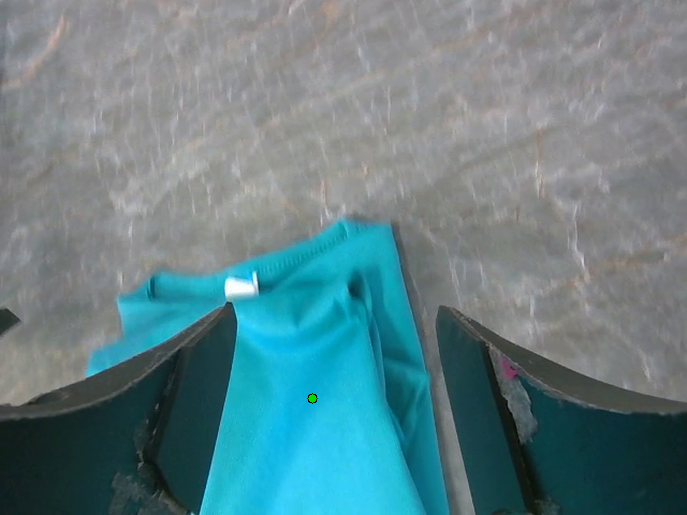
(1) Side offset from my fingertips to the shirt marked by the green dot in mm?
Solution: I'd say 14 mm left.
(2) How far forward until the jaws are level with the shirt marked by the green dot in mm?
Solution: Still 11 mm.
